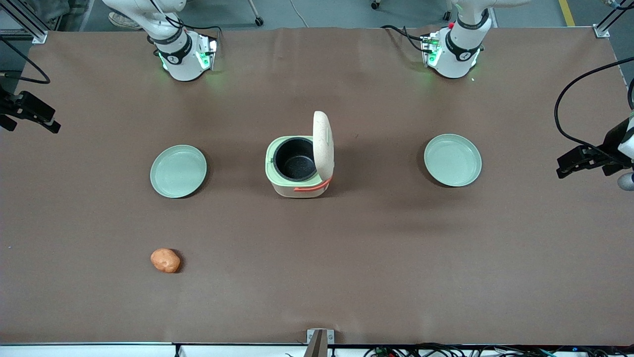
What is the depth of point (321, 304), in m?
0.995
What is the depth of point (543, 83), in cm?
126.6
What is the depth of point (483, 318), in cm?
97.3
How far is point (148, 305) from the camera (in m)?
1.005
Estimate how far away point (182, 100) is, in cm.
127.1
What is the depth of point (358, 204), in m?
1.103
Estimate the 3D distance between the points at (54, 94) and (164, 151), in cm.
54.4
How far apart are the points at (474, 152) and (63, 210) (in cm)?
143.8
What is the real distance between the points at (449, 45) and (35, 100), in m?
1.186
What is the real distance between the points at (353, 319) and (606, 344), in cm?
72.6
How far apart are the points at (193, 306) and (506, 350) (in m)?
0.934
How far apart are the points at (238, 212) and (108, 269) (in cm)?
44.5
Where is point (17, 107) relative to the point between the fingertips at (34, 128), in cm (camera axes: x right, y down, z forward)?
2.7, -2.6, -6.9
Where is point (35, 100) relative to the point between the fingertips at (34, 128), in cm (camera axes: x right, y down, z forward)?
6.9, -3.7, -7.8
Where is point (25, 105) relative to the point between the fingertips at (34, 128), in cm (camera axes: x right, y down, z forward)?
6.5, -2.4, -9.5
